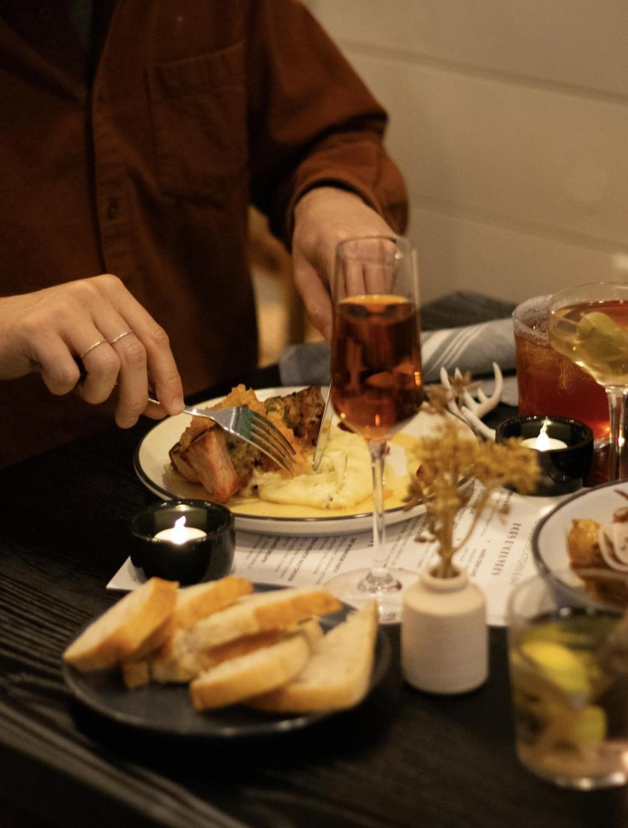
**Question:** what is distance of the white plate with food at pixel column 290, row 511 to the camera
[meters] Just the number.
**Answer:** 1.185

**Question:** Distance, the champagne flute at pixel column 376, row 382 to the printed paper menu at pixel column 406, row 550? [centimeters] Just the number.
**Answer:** 16.8

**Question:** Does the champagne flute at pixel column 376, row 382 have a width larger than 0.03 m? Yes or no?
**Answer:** yes

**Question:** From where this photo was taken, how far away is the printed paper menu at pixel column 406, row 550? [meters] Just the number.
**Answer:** 1.157

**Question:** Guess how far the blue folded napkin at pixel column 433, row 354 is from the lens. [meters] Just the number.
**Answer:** 1.439

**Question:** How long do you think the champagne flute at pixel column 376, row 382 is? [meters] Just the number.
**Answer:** 0.241

